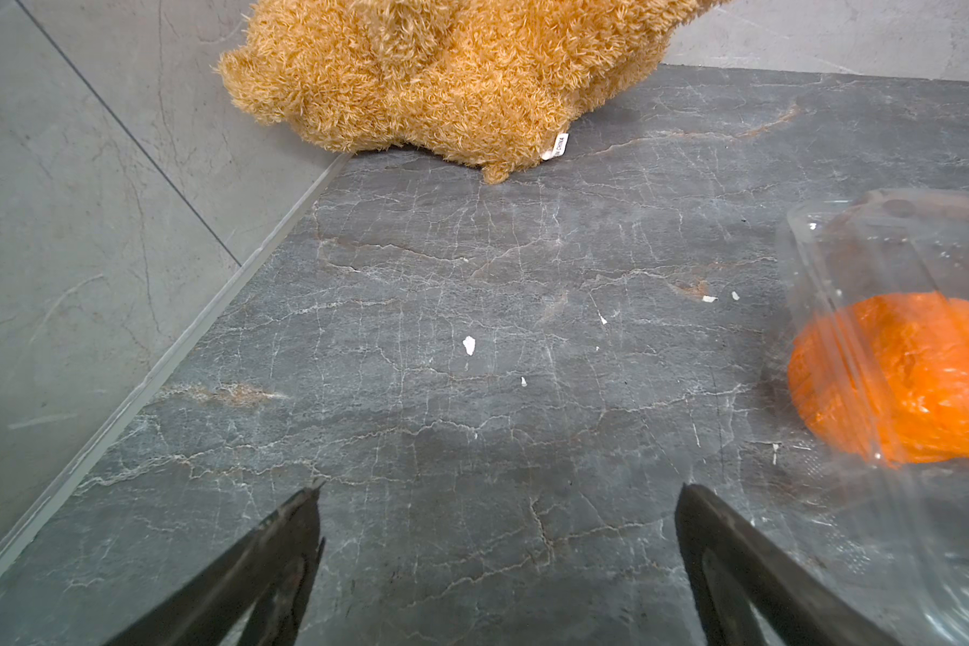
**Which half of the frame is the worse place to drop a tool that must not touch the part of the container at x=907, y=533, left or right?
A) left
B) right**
B) right

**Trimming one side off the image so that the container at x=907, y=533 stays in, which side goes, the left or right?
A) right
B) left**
B) left

